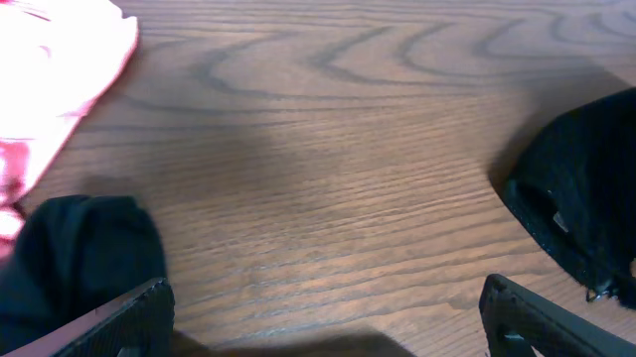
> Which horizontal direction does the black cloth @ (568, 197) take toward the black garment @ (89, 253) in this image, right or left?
Left
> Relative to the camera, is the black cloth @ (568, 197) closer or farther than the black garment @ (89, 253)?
Farther
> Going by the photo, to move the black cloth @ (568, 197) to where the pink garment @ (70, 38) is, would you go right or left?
Left
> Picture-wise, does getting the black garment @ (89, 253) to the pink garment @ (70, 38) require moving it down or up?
Up
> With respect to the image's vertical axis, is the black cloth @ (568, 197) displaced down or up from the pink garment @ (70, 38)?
Down
